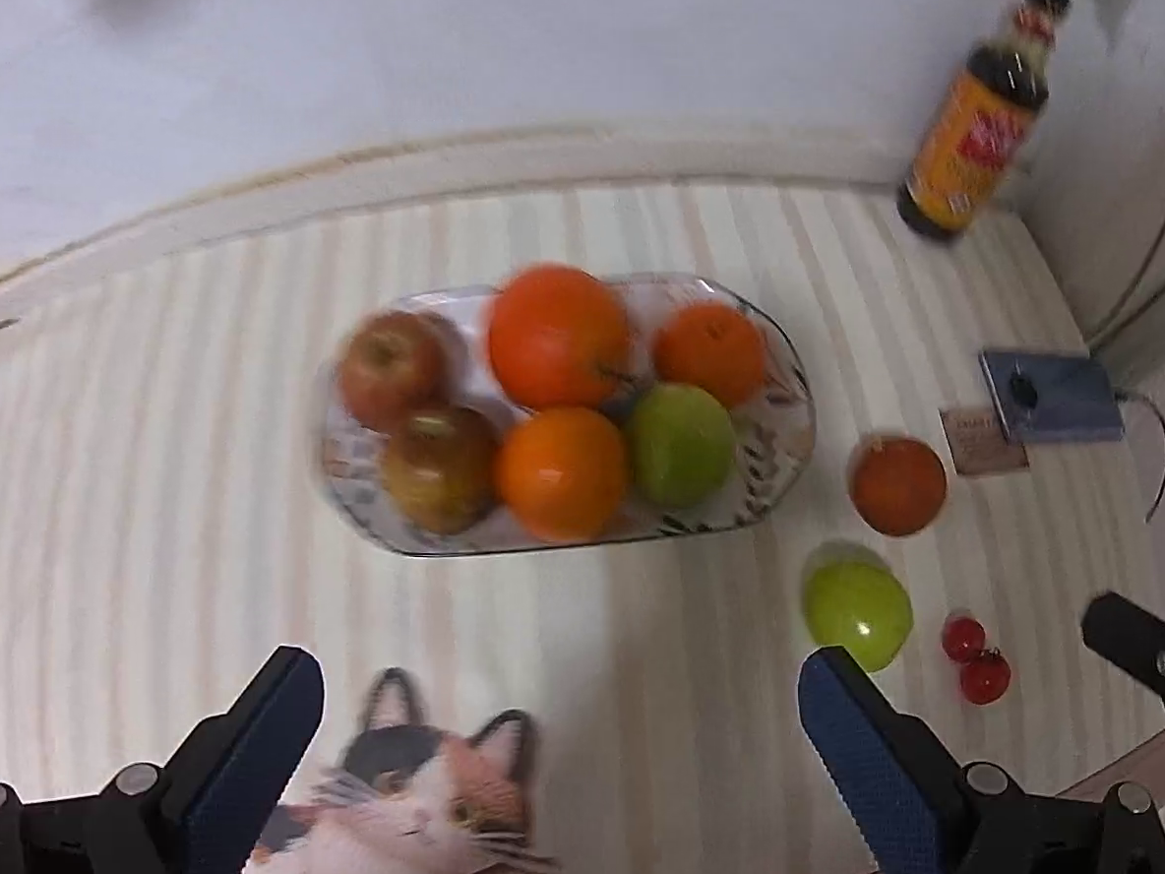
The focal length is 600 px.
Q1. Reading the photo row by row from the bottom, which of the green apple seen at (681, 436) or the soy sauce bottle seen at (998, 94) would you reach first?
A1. The green apple

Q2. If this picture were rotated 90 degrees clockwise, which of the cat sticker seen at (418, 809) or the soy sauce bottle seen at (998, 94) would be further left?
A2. The cat sticker

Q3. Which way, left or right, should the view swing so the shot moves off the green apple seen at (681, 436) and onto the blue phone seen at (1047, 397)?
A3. Right

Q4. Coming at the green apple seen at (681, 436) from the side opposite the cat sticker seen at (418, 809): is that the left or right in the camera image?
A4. Right

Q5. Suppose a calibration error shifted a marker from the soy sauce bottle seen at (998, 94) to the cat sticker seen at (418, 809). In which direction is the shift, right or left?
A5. Left

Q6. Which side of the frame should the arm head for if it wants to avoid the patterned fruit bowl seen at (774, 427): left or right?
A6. Left

